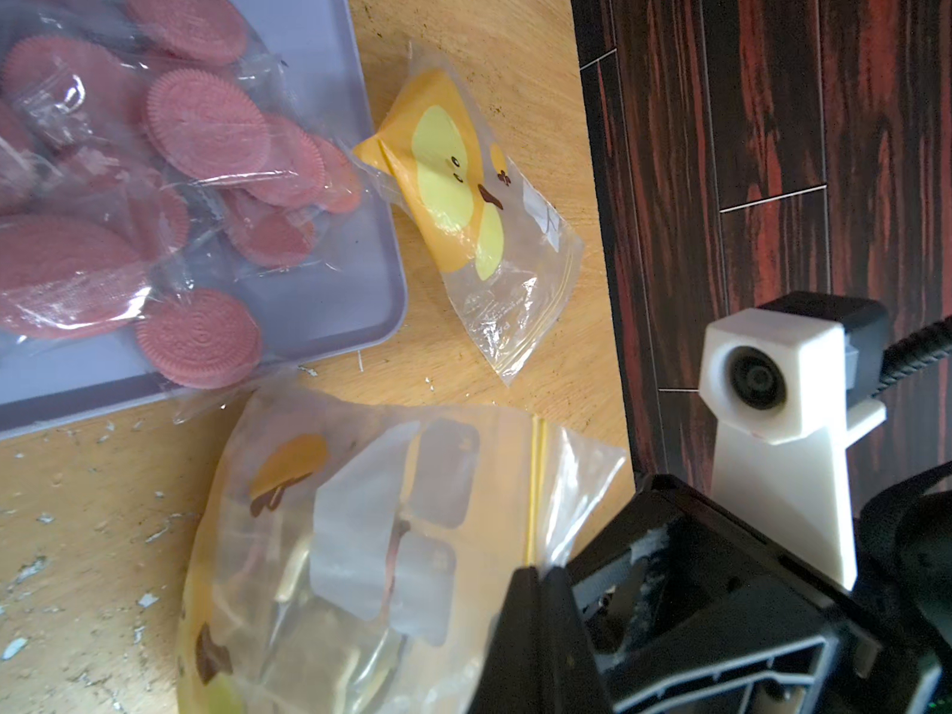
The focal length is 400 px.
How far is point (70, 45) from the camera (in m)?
0.15
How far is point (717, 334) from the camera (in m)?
0.12
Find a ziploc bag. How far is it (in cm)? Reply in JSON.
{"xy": [503, 246], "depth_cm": 29.6}
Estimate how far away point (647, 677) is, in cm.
10.0
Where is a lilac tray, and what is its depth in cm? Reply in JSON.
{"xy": [320, 311], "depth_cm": 24.4}
